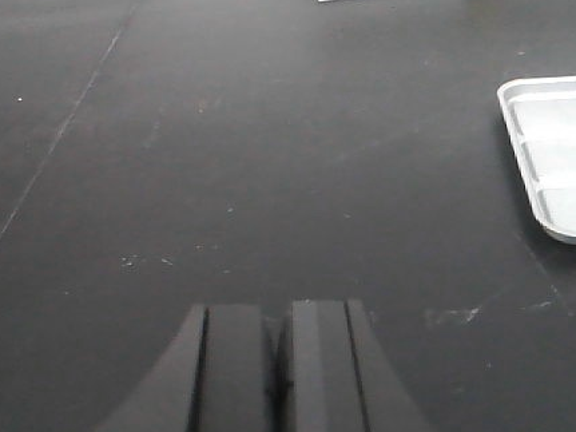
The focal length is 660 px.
Given the spot at (366, 44) and the spot at (76, 150), return the one farther from the camera. The spot at (366, 44).
Given the spot at (190, 127) and the spot at (512, 369), return the one farther from the camera. The spot at (190, 127).
Given the spot at (47, 310) and the spot at (90, 141), return the one farther from the camera. The spot at (90, 141).
Estimate the camera's range to the spot at (62, 205). 15.0 in.
Using depth, how far is the spot at (190, 127) from the spot at (47, 310)? 6.4 in.
Estimate the real-world distance between the spot at (76, 150) and the spot at (512, 369). 11.7 in.
How far is the spot at (366, 44) away from the spot at (90, 141)? 8.5 in.
